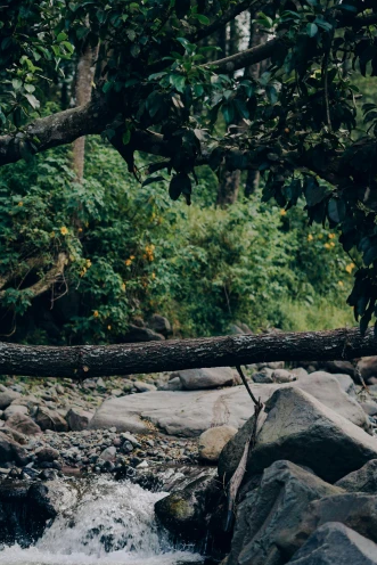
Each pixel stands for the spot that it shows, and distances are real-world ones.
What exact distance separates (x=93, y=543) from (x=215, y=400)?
3672 mm

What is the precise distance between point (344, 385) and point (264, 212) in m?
5.43

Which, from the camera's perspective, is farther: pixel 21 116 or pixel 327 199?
pixel 21 116

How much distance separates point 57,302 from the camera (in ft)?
43.9

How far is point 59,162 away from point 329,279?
25.5 feet

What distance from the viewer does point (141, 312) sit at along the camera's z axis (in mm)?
14231

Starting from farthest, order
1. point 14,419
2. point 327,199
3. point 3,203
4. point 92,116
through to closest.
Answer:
point 3,203 > point 14,419 > point 92,116 > point 327,199

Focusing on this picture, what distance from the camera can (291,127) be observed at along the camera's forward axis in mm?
6301

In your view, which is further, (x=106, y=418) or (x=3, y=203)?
(x=3, y=203)

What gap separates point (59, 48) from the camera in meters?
6.97

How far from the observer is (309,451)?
636cm

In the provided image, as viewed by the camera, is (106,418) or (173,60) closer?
(173,60)

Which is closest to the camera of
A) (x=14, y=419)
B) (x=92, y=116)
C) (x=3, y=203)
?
(x=92, y=116)

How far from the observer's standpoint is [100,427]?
1031cm

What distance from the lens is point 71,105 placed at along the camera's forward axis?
17.5 m

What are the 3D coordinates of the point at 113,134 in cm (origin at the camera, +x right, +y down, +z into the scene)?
(-54, -106, 634)

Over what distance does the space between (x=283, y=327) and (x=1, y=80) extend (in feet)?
33.3

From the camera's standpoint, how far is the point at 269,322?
1629cm

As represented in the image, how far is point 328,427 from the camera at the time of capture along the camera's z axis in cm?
634

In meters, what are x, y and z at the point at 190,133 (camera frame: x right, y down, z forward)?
(0.01, -1.02, 6.09)

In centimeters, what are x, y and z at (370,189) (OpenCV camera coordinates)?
(109, -56, 537)

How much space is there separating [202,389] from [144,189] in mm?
3782

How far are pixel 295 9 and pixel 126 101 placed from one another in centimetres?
138
